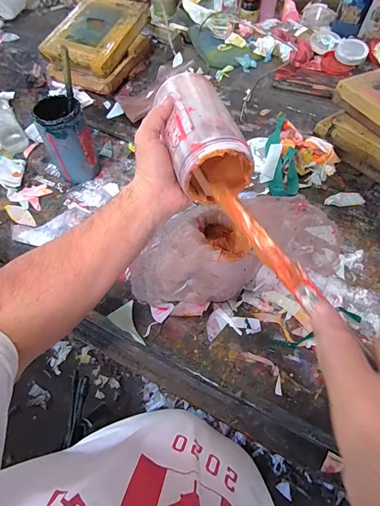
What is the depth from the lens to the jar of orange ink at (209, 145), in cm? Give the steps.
Opposite edges: (171, 76), (210, 202)
Actual span parallel to the image plane ≈ 17.4 cm
Span in pixels = √((210 - 171)² + (202 - 76)²) = 132 px
Focal length ≈ 320 px
Distance = focal length × actual span / span in pixels = 320 × 17.4 / 132 = 42.2 cm
